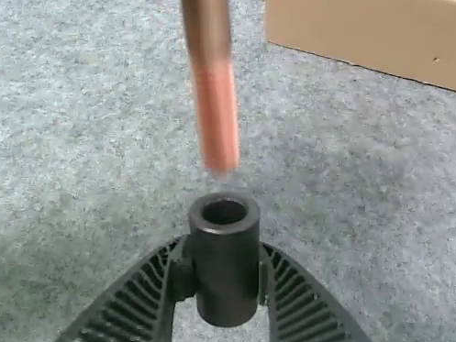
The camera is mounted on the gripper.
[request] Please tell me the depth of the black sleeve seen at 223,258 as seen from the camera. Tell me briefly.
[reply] The black sleeve seen at 223,258 sits 11.5 cm from the camera.
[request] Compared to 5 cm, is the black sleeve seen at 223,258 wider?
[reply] no
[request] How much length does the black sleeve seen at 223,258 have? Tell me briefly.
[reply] End to end, the black sleeve seen at 223,258 spans about 4.2 cm.
